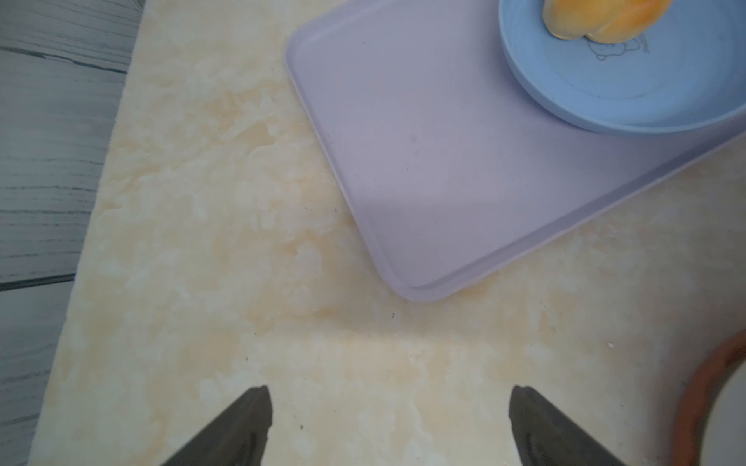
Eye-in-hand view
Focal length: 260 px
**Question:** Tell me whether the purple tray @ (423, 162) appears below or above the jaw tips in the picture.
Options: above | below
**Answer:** above

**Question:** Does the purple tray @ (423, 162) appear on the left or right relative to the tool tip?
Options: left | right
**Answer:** right

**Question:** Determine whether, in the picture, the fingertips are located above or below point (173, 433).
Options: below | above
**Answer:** above

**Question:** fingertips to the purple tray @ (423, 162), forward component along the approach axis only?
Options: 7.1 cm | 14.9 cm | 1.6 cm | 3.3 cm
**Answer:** 14.9 cm

